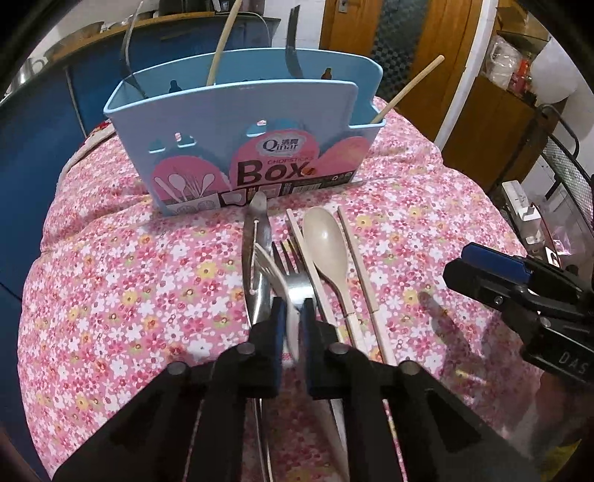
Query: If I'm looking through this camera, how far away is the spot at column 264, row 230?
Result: 0.160 m
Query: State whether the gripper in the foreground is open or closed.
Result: The gripper is nearly closed, with only a narrow gap between its jaws.
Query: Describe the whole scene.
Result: A light blue utensil box stands on a table covered with a pink floral cloth, with cutlery and chopsticks lying in front of it. A black gripper reaches in from the bottom, and another black device is at the right. Blue cabinets and a wooden door are visible in the background.
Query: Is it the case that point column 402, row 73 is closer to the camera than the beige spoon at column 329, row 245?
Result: no
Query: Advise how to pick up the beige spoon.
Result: Grip it gently by the handle.
